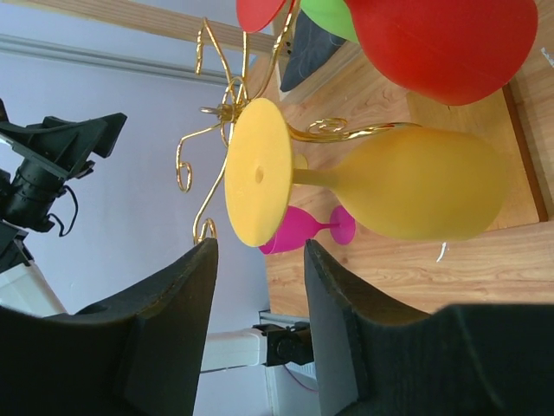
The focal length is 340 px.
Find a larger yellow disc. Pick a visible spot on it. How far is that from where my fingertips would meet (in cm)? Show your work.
Where the fingertips would meet: pixel (259, 250), depth ≈ 14.9 cm
Larger yellow disc: pixel (258, 172), depth ≈ 17.2 cm
Forward = object depth − fingertip depth = 17.2 − 14.9 = 2.3 cm
Right of the fingertips ≈ -0.2 cm
Down from the fingertips ≈ -3.6 cm
Straight-line distance = √(forward² + right² + down²) = √(2.3² + (-0.2)² + (-3.6)²) = 4.3 cm
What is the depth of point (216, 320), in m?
0.912
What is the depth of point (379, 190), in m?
0.201
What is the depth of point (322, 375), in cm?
9.6
